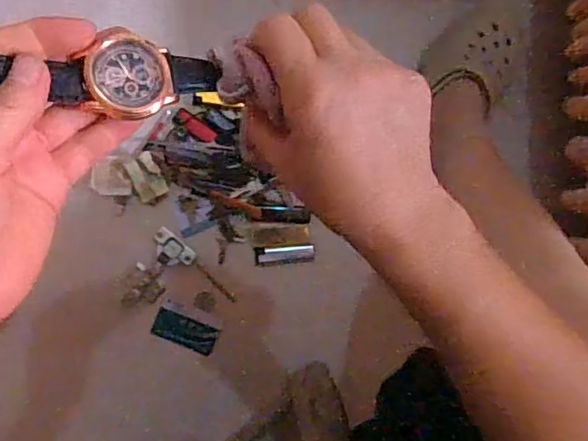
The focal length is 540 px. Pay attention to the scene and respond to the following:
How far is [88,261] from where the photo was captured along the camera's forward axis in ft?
2.276

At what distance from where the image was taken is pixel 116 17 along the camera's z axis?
29.05 inches

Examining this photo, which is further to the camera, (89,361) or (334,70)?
(89,361)

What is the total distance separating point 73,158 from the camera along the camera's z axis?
10.13 inches

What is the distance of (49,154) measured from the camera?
25.2cm

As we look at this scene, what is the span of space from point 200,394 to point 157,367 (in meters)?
0.066

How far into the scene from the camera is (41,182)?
0.249m

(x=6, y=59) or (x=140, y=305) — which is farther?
(x=140, y=305)

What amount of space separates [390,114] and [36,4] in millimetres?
683

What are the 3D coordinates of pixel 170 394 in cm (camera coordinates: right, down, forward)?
(-16.2, 22.8, 70.7)

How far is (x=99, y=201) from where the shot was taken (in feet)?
2.277

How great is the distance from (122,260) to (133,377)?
15.4 centimetres

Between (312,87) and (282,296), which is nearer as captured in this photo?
(312,87)

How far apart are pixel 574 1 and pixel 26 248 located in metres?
0.705

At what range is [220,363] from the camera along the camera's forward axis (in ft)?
2.353

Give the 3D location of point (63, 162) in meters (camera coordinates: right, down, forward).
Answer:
(-0.110, -0.028, 0.255)

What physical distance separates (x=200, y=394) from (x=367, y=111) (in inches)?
22.06

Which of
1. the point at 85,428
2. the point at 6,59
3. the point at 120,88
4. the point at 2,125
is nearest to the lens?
the point at 2,125

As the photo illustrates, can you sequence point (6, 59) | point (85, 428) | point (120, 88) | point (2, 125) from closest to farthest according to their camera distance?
point (2, 125)
point (6, 59)
point (120, 88)
point (85, 428)

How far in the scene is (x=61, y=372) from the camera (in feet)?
2.244

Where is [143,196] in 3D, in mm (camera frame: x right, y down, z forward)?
(-195, -31, 697)

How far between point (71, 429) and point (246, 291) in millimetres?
281

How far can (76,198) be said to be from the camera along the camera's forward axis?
0.689 metres
